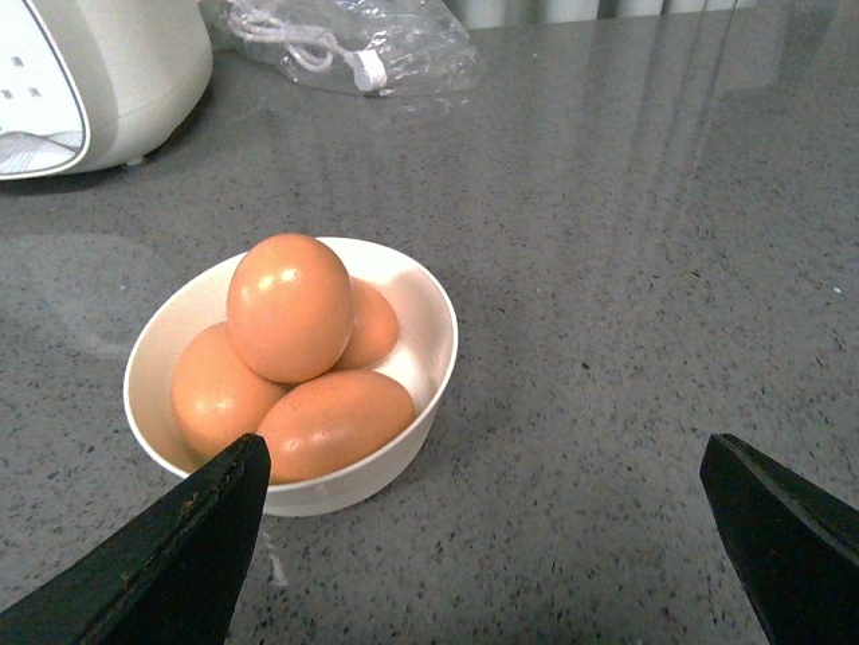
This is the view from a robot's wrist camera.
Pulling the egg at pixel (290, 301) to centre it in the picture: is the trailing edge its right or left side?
left
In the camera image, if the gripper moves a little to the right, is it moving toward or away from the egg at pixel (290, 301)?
away from
